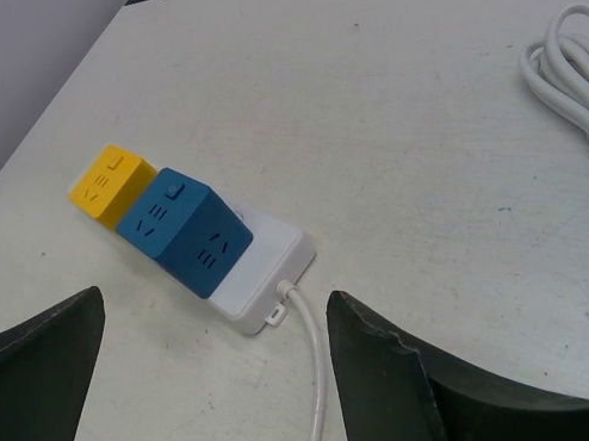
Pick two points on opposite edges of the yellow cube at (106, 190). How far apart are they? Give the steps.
Physical size: about 5.7 cm
Opposite edges: (89, 214), (135, 154)
Size in the image = sqrt((135 - 89)^2 + (214 - 154)^2) = 76 px
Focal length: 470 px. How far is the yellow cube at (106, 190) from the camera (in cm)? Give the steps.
Depth = focal length * physical size / size in the image = 470 * 5.7 / 76 = 35.2 cm
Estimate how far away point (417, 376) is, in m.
0.082
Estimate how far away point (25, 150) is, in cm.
71.0
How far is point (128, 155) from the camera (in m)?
0.363
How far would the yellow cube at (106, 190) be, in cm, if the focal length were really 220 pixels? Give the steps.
Depth = focal length * physical size / size in the image = 220 * 5.7 / 76 = 16.5 cm
